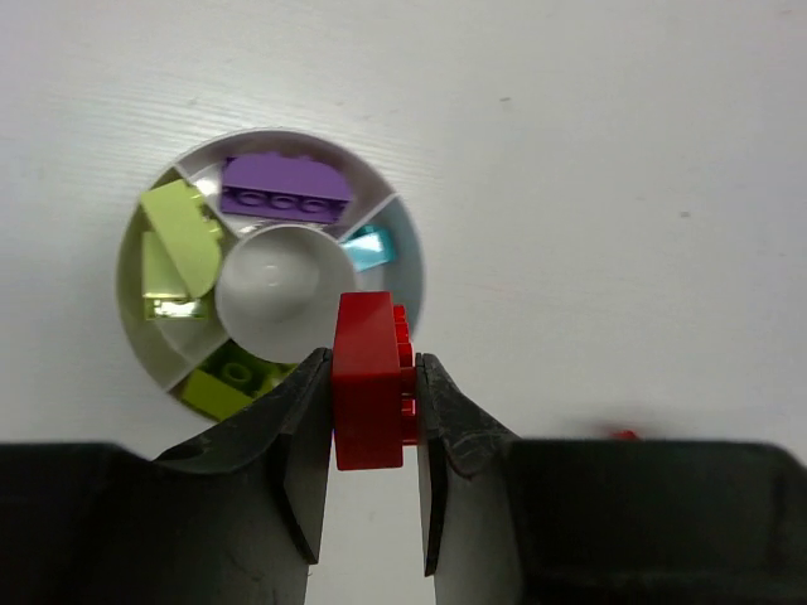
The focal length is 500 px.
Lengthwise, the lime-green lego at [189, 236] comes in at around four centimetres.
